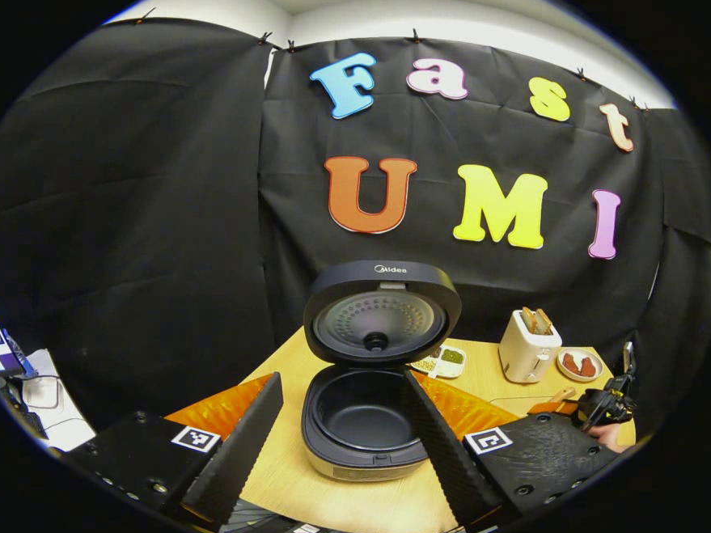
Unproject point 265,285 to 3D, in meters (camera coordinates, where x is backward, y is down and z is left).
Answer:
(-1.015, 0.087, 0.369)

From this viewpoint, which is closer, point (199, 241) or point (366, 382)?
point (366, 382)

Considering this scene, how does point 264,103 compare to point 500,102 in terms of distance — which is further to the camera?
point 264,103

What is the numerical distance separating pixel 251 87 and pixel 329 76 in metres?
0.30

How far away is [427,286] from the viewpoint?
0.29 metres

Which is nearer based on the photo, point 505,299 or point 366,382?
point 366,382

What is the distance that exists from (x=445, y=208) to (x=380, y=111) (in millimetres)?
453

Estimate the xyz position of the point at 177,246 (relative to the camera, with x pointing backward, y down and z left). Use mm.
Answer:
(-664, -72, 554)

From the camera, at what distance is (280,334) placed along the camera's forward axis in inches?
42.82

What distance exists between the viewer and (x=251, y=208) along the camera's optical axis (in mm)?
876

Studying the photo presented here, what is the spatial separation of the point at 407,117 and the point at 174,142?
76.1 centimetres

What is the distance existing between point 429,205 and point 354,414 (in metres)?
0.71

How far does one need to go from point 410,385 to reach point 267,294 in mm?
982

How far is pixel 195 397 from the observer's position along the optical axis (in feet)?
2.49

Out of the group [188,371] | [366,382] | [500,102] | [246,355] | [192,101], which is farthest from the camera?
[246,355]

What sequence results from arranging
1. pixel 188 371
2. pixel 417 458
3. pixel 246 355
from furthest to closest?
pixel 246 355 → pixel 188 371 → pixel 417 458

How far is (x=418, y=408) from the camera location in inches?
4.41

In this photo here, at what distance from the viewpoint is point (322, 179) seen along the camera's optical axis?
86.0 centimetres

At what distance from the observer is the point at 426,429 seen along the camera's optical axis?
0.311 feet

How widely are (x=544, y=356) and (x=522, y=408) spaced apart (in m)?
0.15

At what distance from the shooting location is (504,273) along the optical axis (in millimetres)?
780

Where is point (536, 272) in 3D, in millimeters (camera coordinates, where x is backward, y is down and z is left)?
(-744, 22, -635)

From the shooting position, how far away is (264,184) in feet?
2.86
